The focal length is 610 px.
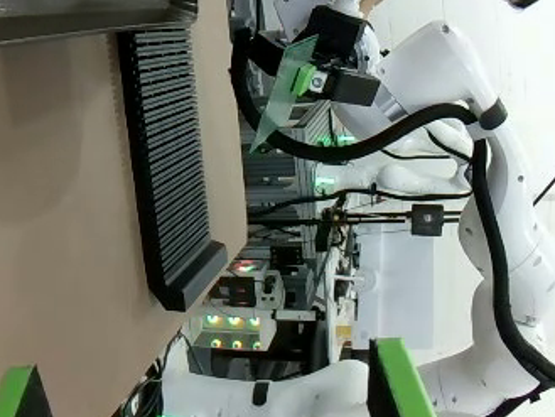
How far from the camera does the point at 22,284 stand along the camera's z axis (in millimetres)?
502

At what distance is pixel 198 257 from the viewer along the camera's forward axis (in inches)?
33.53

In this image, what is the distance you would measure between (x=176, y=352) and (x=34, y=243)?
2.120ft

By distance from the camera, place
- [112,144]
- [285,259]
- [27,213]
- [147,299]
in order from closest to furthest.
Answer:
[27,213] → [112,144] → [147,299] → [285,259]

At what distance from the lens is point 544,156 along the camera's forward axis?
4337 mm

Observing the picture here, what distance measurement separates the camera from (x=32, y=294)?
1.705 ft

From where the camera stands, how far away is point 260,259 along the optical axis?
312.9 cm

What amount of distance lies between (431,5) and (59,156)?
4.111 meters

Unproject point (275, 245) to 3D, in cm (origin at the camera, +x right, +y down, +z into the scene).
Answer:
(-0.6, 18.3, 302.7)

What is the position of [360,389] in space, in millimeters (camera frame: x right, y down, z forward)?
(147, 308, 1019)

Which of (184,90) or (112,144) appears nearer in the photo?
(112,144)

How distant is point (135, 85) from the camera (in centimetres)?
68.8

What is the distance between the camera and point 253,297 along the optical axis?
3.076 m

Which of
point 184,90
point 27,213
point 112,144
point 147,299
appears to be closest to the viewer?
point 27,213

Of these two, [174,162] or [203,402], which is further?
[203,402]

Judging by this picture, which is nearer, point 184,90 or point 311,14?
point 311,14

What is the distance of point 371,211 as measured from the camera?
9.756 feet

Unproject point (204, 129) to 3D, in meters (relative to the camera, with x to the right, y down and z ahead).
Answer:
(-0.113, -0.125, 0.958)

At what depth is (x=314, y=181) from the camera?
272.1 centimetres

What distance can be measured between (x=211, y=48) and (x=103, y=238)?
0.459 metres

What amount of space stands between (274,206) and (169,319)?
6.323ft

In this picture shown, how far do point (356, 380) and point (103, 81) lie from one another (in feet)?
2.222

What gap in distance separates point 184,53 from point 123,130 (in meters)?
0.183
